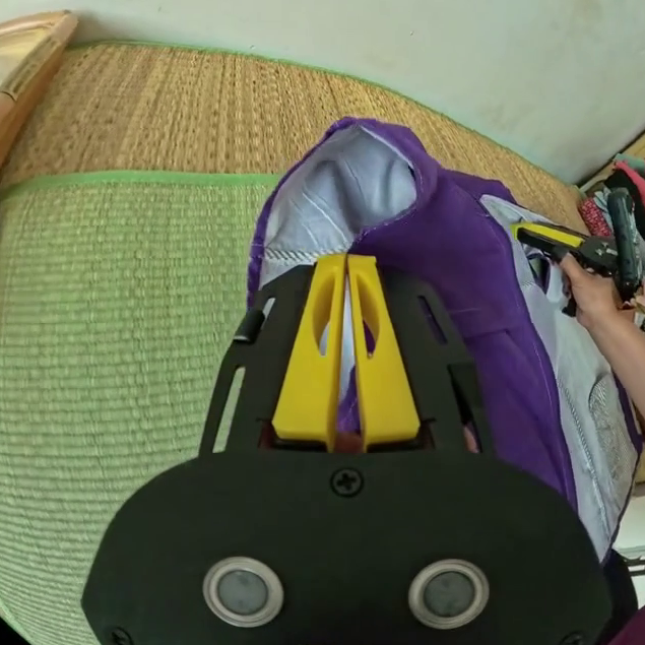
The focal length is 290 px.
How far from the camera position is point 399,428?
67mm

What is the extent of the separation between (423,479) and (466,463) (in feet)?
0.034

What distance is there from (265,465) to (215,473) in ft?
0.036

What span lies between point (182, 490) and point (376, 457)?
4.2cm

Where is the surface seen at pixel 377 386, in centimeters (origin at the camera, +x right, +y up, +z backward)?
(1.5, -1.8, -7.6)

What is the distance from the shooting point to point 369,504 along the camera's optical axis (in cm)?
5.0

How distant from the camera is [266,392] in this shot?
0.076m

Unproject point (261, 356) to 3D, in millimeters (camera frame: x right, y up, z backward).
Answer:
(-18, -10, -84)

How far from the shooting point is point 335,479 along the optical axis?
2.17 inches

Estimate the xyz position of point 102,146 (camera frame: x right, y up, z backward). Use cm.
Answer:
(-27.3, 19.2, -24.0)

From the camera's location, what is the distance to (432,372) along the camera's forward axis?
77mm

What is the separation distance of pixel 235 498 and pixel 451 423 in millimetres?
52

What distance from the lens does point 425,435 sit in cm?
6.8

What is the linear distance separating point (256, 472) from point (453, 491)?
4.0cm

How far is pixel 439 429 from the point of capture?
6.5 centimetres

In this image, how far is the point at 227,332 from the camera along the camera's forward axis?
25.3cm

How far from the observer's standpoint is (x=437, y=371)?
0.077m

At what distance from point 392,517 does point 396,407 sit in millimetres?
29
